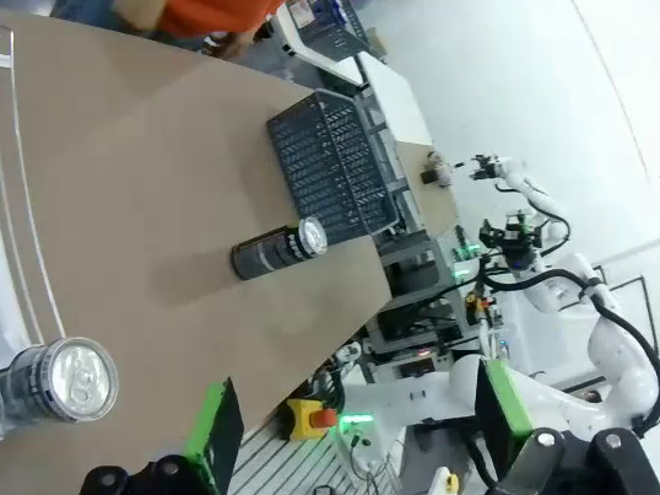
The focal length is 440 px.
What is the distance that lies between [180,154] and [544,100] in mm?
4388

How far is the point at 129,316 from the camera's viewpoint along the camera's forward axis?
457 millimetres

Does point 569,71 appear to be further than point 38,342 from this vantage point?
Yes

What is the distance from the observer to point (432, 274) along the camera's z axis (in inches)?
116.86

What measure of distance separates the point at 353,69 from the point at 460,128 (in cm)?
321.5

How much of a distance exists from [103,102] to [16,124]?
142mm

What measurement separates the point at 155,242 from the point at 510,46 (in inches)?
183.46

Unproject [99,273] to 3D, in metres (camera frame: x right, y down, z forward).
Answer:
(-0.251, 0.027, 0.439)

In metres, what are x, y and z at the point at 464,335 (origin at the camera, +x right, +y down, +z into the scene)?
(0.844, 0.556, 2.664)

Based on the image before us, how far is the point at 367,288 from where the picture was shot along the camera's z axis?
3.453 feet

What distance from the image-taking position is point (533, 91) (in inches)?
159.71

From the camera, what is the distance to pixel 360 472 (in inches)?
38.33

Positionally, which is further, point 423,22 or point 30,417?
point 423,22

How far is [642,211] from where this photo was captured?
3.66 metres

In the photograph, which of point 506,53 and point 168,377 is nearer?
point 168,377

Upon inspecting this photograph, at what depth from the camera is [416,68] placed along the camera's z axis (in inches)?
180.97

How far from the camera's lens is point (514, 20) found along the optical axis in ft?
13.21

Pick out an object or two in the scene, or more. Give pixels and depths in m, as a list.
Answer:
- basket (329, 165): 0.823 m
